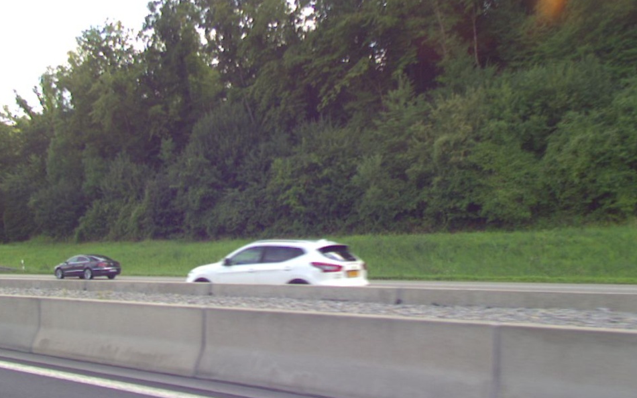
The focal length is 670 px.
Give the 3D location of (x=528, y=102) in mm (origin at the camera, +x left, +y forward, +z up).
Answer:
(-12784, 44901, 5764)

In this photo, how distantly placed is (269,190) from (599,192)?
22.8 metres

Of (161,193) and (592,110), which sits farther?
(161,193)

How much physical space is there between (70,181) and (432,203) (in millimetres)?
47541

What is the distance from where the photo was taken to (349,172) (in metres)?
49.9

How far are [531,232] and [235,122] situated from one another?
1025 inches

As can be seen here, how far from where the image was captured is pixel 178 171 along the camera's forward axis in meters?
62.7

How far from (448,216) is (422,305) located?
37351 mm

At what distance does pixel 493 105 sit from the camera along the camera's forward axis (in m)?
45.0

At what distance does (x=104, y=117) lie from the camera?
73161 mm

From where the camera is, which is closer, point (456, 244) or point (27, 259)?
point (456, 244)

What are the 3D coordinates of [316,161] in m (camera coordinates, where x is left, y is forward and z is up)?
(0.26, 50.54, 2.72)

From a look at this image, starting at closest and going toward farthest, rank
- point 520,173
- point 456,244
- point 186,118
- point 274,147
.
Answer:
1. point 456,244
2. point 520,173
3. point 274,147
4. point 186,118

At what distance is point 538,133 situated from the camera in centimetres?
4314

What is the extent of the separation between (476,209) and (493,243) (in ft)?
30.9

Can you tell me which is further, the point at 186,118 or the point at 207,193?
the point at 186,118

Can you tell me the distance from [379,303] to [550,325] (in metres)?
2.75

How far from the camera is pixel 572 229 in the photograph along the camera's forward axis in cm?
4070

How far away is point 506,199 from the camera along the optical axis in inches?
1650

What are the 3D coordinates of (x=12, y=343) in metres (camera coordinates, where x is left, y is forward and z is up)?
(4.87, 9.97, -2.23)

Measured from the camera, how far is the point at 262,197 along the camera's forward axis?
5392cm

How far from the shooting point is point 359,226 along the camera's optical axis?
49995 millimetres

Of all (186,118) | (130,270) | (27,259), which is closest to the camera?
(130,270)
